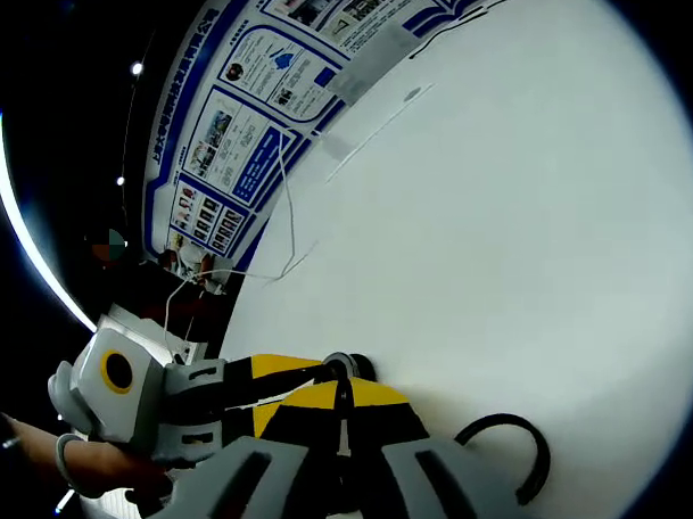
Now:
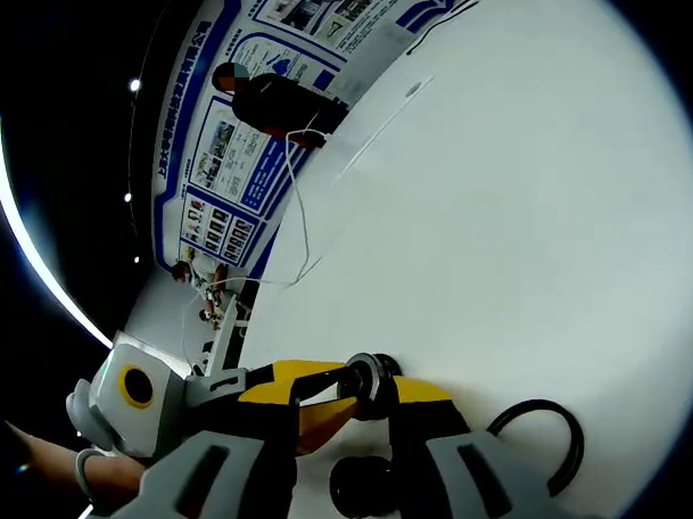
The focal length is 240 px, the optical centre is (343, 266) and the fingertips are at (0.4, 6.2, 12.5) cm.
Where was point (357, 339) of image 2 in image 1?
[337, 337]
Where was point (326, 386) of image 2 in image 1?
[301, 382]
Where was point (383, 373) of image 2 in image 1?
[357, 373]
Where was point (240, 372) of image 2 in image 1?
[219, 363]
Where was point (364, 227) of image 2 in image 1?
[351, 228]
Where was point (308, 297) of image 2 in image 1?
[291, 293]
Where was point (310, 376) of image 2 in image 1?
[286, 371]
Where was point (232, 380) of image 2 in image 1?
[211, 370]
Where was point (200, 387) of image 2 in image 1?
[180, 375]
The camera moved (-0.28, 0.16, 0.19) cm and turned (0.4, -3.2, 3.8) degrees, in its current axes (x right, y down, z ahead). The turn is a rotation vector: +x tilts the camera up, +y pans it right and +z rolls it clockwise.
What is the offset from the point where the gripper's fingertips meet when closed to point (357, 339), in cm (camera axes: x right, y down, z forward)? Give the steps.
In image 1: (337, 337)
Lens distortion: small
Without the rotation = (337, 337) rotated by (-0.4, 3.2, -3.8) degrees = (355, 339)
Disparity in x = 355 − 357 = -2 px, too small to triangulate
Depth by eye ≈ 18.3 cm
Right of the camera ≈ 1.1 cm
Down from the camera ≈ 5.8 cm
From the fingertips = (right, down, depth) − fingertips = (1.1, 5.8, 18.3) − (0.4, 6.2, 12.5) = (0.7, -0.4, 5.8) cm
Is that point where the fingertips would close? no
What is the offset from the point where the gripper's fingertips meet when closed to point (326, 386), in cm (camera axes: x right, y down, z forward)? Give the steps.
In image 1: (301, 382)
Lens distortion: small
Without the rotation = (301, 382) rotated by (-0.4, 3.2, -3.8) degrees = (322, 385)
Disparity in x = 322 − 326 = -4 px, too small to triangulate
Depth by eye ≈ 14.2 cm
Right of the camera ≈ -1.1 cm
Down from the camera ≈ 7.8 cm
From the fingertips = (right, down, depth) − fingertips = (-1.1, 7.8, 14.2) − (0.4, 6.2, 12.5) = (-1.5, 1.6, 1.7) cm
Is that point where the fingertips would close? no
